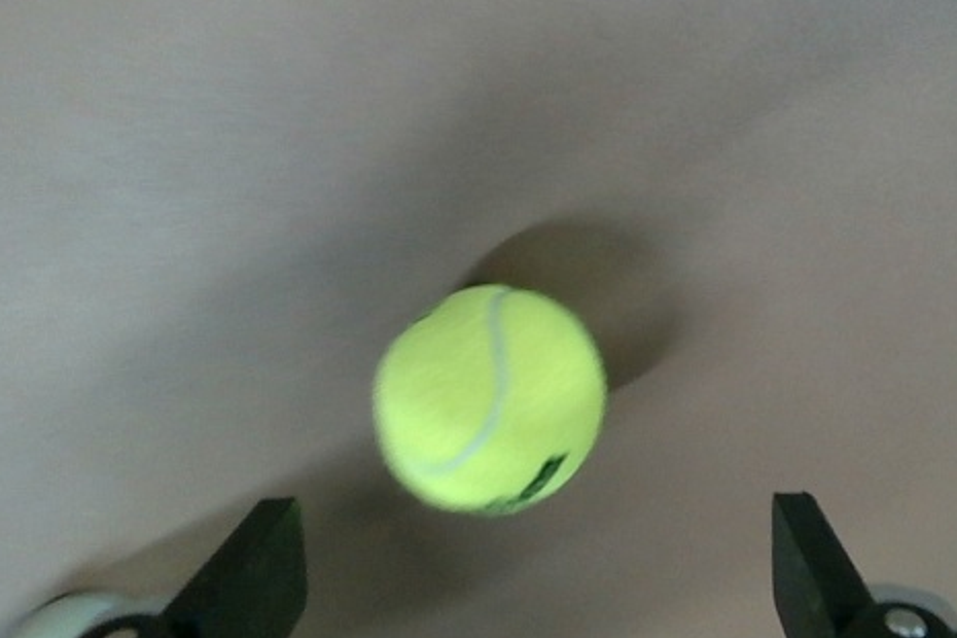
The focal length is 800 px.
### Lining up with the yellow-green tennis ball at x=492, y=381 — what's the left/right and up/down move for the gripper? Tell me briefly.
Roughly 1.6 cm left and 0.9 cm up.

### What's the range from the camera to the yellow-green tennis ball at x=492, y=381? Tell me briefly.
It's roughly 21.9 cm from the lens.

